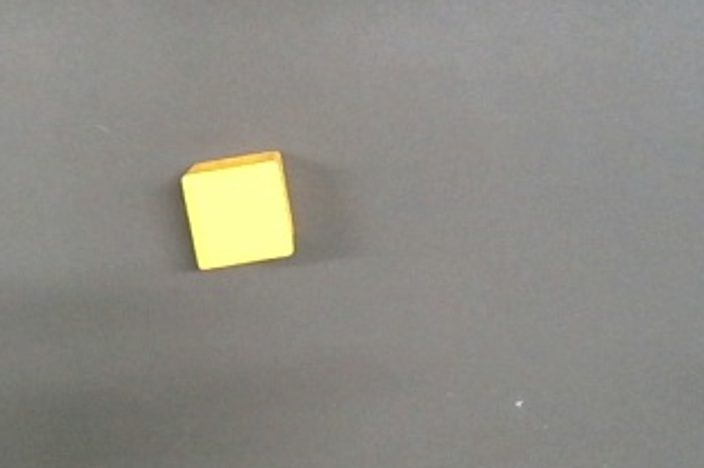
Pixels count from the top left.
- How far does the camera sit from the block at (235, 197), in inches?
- 17.1 in
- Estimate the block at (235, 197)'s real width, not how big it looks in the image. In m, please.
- 0.051 m
